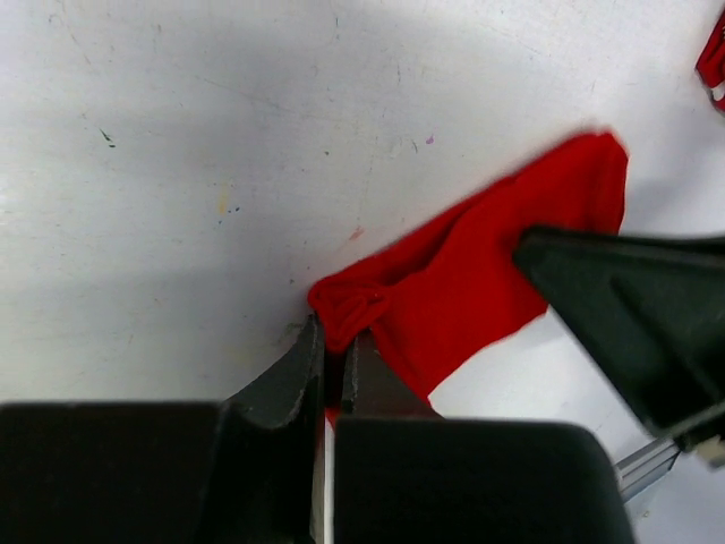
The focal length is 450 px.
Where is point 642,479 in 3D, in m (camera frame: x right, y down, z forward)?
(0.344, 0.250, 0.535)

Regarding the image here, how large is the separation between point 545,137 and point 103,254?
17.0 cm

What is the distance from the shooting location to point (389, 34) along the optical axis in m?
0.131

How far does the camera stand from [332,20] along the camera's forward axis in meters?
0.120

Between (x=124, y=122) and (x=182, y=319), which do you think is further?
(x=182, y=319)

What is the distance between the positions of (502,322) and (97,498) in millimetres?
182

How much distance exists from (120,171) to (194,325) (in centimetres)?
4.9

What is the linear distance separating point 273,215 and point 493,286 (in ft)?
0.322

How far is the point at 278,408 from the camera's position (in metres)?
0.075

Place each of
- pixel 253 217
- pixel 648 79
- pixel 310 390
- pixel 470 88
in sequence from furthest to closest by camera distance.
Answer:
pixel 648 79
pixel 470 88
pixel 253 217
pixel 310 390

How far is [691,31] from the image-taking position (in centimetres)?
21.4

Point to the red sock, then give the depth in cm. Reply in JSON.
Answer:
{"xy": [488, 261], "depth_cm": 18.0}

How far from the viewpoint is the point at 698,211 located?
0.304 meters

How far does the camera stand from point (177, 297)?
5.02 inches

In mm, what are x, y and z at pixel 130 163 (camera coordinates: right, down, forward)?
(-56, -27, 108)

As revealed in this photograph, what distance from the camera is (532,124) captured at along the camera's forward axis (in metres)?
0.179

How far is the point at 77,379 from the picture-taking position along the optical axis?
0.121 meters

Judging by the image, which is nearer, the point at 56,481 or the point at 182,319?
the point at 56,481
